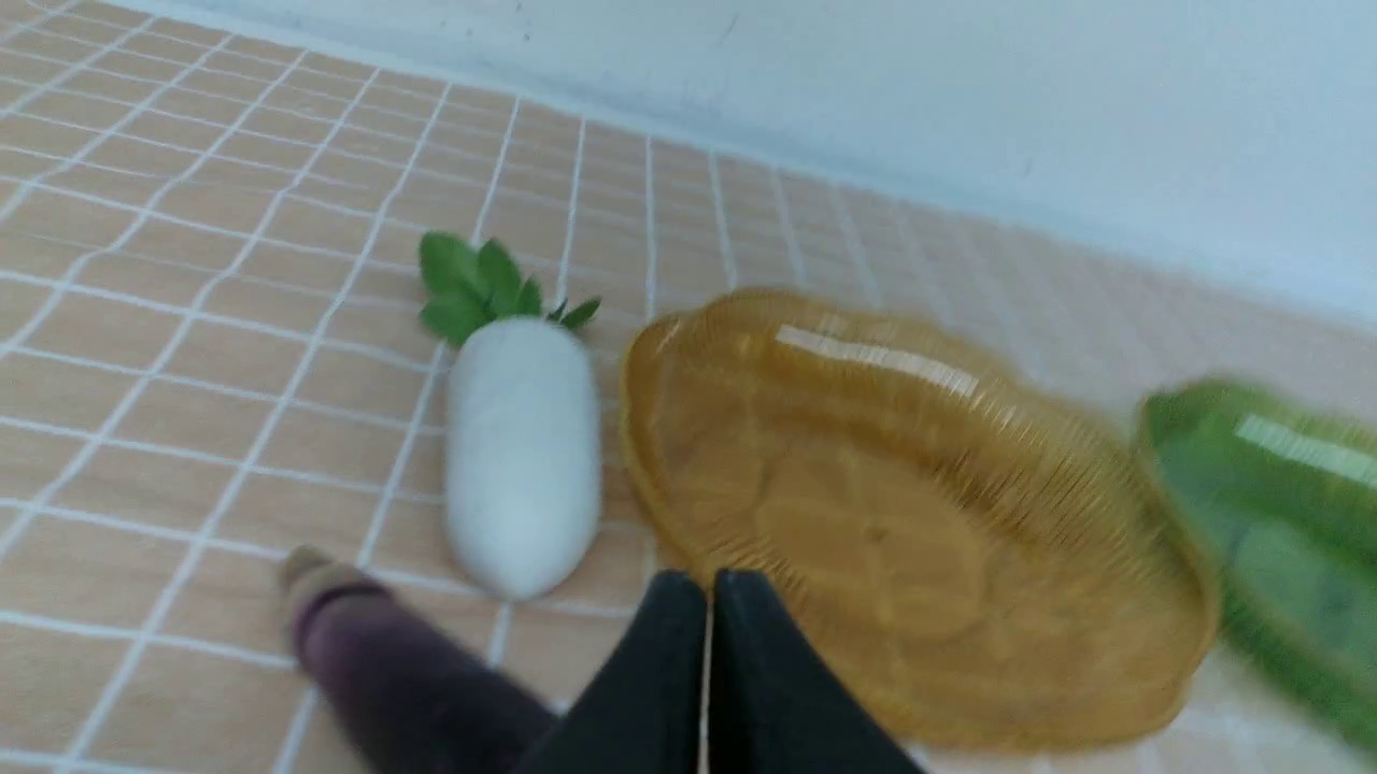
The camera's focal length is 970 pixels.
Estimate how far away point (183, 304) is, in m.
0.395
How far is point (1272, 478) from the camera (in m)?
0.522
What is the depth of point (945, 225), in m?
0.746
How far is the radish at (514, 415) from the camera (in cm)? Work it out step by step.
True span ≈ 5.3 cm
Edge pixels: (446, 416), (598, 415)
Span in the image = √((598 - 446)² + (416 - 415)²) = 152 px
Distance from the camera = focal length · true span / span in the image = 970 · 5.3 / 152 = 33.8 cm
